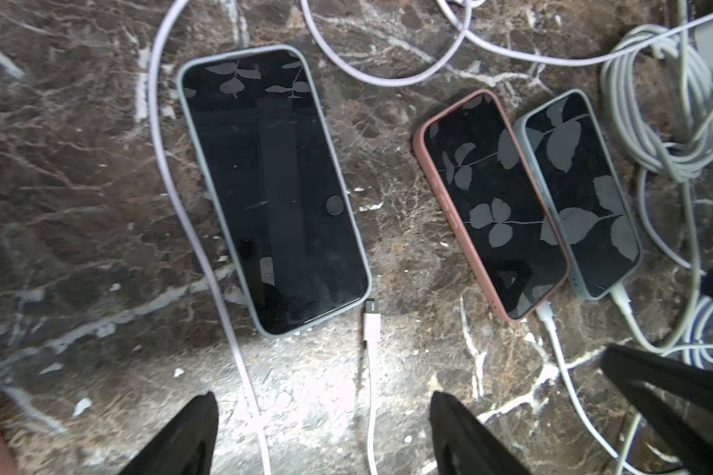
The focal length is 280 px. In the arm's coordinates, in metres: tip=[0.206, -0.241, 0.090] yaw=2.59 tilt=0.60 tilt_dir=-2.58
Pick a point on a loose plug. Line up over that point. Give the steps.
Loose plug: pixel (372, 319)
Spot straight below the gripper: (285, 344)
Error right in the picture ~ 0.055 m
Error up in the picture ~ 0.012 m
Picture right, in the arm's axes = (cos(yaw), sin(yaw)) = (cos(2.59), sin(2.59)) = (-0.852, 0.524)
Picture up, in the arm's axes = (-sin(yaw), cos(yaw)) = (-0.524, -0.852)
Move = error right * picture right + error up * picture up = 0.055 * (-0.852, 0.524) + 0.012 * (-0.524, -0.852) = (-0.053, 0.019) m
Target = tip + move = (0.206, -0.241) + (-0.053, 0.019) = (0.153, -0.222) m
Length of the move = sqrt((-0.053)**2 + 0.019**2) = 0.056 m
Lined up before moving (within 0.02 m)? 0.056 >= 0.02, so no
